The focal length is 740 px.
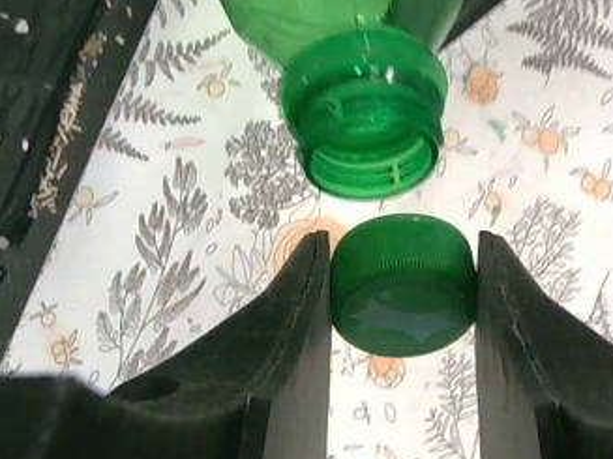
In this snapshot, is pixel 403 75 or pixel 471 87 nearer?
pixel 403 75

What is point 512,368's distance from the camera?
83 millimetres

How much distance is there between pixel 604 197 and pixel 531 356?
0.971 ft

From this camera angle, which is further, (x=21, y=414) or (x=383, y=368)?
(x=383, y=368)

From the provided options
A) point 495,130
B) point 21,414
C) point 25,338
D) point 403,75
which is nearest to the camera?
point 21,414

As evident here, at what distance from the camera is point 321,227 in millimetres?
339

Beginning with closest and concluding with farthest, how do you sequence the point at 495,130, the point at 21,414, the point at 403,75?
the point at 21,414 → the point at 403,75 → the point at 495,130

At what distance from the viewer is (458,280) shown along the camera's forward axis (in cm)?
13.4

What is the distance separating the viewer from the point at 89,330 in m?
0.33

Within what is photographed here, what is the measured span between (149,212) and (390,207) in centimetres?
10.7

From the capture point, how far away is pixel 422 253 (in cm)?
13.2

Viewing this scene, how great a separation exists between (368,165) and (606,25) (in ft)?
0.94

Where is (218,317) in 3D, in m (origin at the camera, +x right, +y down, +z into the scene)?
(-0.037, 0.037, 0.333)

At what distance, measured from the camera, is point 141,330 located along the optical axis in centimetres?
33.0

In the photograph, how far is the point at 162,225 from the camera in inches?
13.10

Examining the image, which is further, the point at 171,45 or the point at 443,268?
the point at 171,45

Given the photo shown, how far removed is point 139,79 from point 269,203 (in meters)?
0.08

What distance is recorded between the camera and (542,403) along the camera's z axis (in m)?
0.07

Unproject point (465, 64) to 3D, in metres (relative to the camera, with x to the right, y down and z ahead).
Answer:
(0.077, -0.080, 0.349)

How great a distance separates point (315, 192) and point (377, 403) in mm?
99

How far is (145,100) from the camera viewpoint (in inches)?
13.15

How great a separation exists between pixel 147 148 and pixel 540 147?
0.18 meters

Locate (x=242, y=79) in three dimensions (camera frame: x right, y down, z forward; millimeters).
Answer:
(-29, -69, 338)
